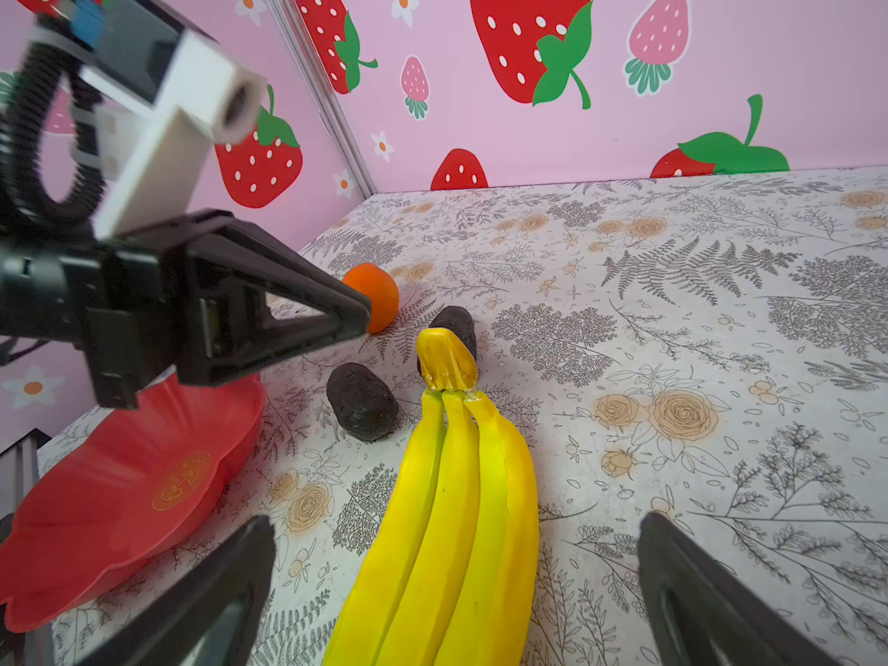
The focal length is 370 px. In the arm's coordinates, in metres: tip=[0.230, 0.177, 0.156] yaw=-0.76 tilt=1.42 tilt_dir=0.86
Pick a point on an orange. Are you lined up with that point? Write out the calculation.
Orange: pixel (364, 278)
Going straight down, the gripper lands: below the picture
Gap right in the picture ≈ -0.127 m
Gap up in the picture ≈ 0.321 m
Picture right, in the arm's axes = (cos(yaw), sin(yaw)) = (cos(-0.76), sin(-0.76)) = (0.725, -0.689)
Picture up, in the arm's axes = (-sin(yaw), cos(yaw)) = (0.689, 0.725)
Move = gap right × picture right + gap up × picture up = -0.127 × (0.725, -0.689) + 0.321 × (0.689, 0.725) = (0.129, 0.320) m
Goal = tip + move = (0.230, 0.177) + (0.129, 0.320) = (0.359, 0.497) m
Distance to move = √(0.129² + 0.320²) = 0.345 m
Lined up (within 0.02 m)? 0.345 ≥ 0.02, so no
